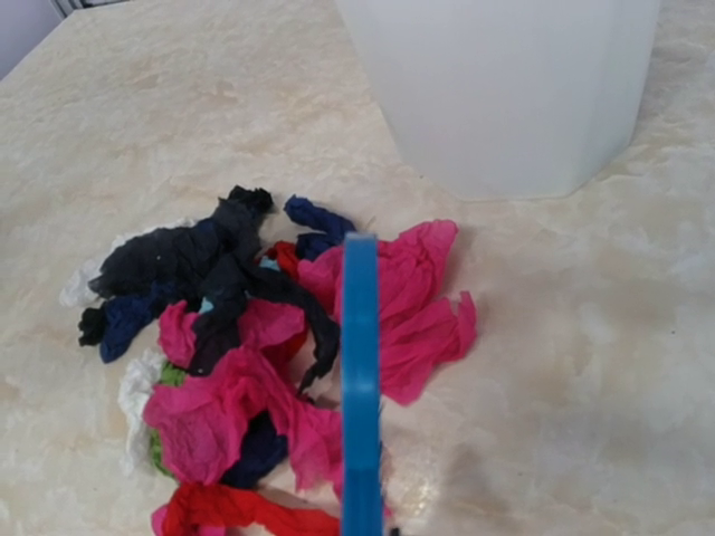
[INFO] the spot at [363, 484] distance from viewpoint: 0.112 metres
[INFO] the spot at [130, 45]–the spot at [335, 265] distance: 0.497 metres
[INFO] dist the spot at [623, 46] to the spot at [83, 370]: 0.367 metres
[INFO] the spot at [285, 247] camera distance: 0.339 metres
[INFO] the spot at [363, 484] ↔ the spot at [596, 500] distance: 0.164 metres
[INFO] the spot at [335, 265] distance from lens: 0.305 metres
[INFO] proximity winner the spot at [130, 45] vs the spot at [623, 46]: the spot at [623, 46]
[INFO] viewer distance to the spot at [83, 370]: 0.348 metres
